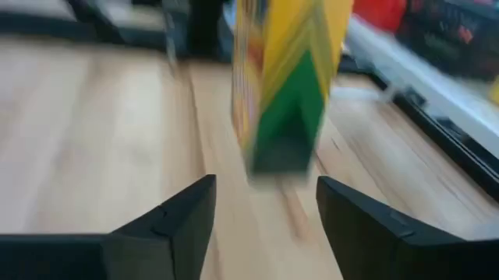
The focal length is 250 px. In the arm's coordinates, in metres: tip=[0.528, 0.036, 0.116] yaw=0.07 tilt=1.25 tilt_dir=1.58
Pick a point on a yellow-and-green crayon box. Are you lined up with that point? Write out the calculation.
Yellow-and-green crayon box: pixel (290, 31)
Where the gripper would land if it went straight down: (271, 184)
Offset right in the picture ≈ -0.008 m (measured in the arm's xy plane; from this camera angle, the point appears right of the landing spot)
Offset up in the picture ≈ 0.012 m
Picture right, in the arm's axes = (cos(yaw), sin(yaw)) = (cos(0.07), sin(0.07)) = (0.998, 0.070)
Picture up, in the arm's axes = (-sin(yaw), cos(yaw)) = (-0.070, 0.998)
Move = offset right × picture right + offset up × picture up = -0.008 × (0.998, 0.070) + 0.012 × (-0.070, 0.998) = (-0.009, 0.011) m
Goal = tip + move = (0.528, 0.036) + (-0.009, 0.011) = (0.519, 0.047) m
Length of the move = √((-0.009)² + 0.011²) = 0.014 m
Lined up (within 0.02 m)? 0.014 < 0.02, so yes
